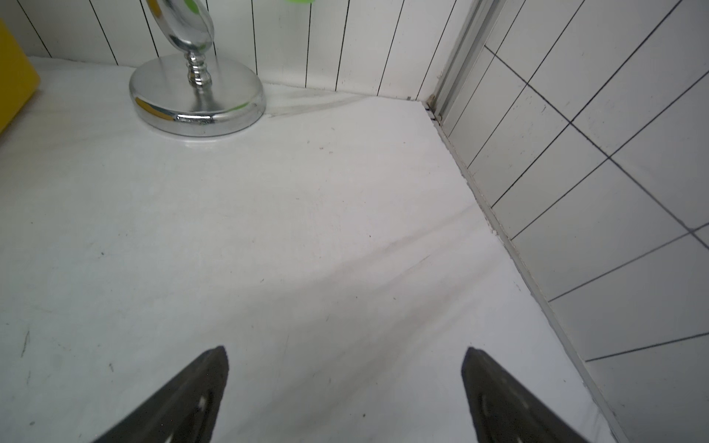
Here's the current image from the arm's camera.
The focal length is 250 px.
Measure how far the surface at (252, 208) and the surface at (91, 339) are from each other. [inches]
=> About 5.4 in
Tell me which of the surface at (252, 208) and the surface at (515, 123) sits nearer to the lens.
=> The surface at (252, 208)
Checking: how far is the surface at (91, 339) from my camera right now? [inches]
=> About 6.1 in
Guess how far the surface at (67, 52) is from the lens. [inches]
=> About 13.2 in
How far away from the viewer does the surface at (166, 132) sit? [inches]
=> About 11.0 in
Estimate the real-world distance between the surface at (166, 132) and the surface at (105, 329). [inches]
=> About 8.0 in
what is distance between the surface at (631, 403) and the surface at (515, 123)
[inches]
=> About 11.9 in
Estimate the distance between the camera and the surface at (631, 403). [inches]
=> About 8.2 in
